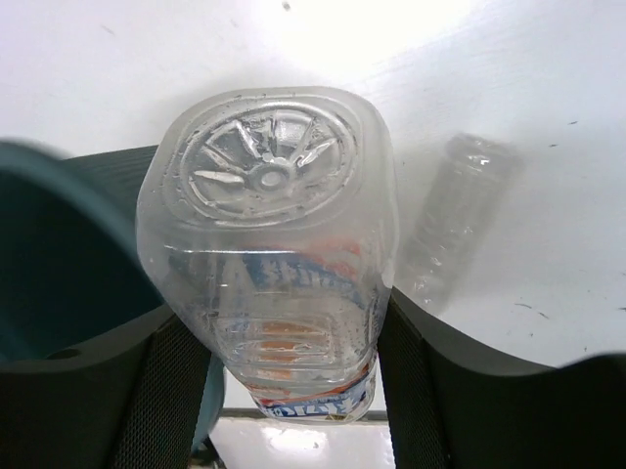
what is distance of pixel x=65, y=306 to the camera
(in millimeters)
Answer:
Around 332mm.
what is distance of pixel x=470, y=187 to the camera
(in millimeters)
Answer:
Around 355mm.
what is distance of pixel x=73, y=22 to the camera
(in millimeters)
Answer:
Around 409mm.
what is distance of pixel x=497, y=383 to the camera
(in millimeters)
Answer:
Around 49mm.
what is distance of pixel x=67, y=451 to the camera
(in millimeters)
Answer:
Around 62mm.
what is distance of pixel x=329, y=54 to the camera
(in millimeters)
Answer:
Around 346mm.
